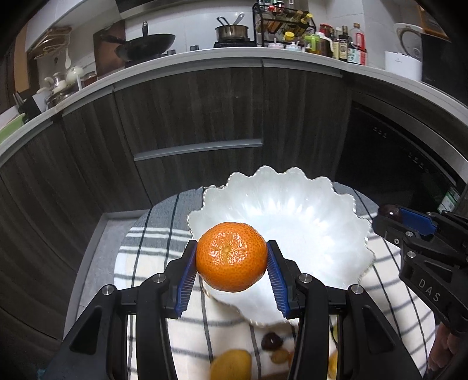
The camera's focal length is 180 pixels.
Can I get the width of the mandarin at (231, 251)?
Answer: Approx. 4.2 cm.
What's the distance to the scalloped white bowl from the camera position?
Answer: Approx. 31.0 cm.
